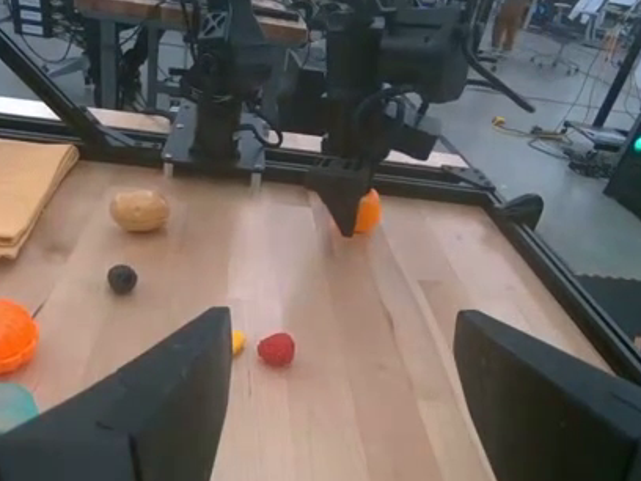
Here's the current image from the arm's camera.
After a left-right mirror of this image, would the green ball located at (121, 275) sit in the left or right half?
right
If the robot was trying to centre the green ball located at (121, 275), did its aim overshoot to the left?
no
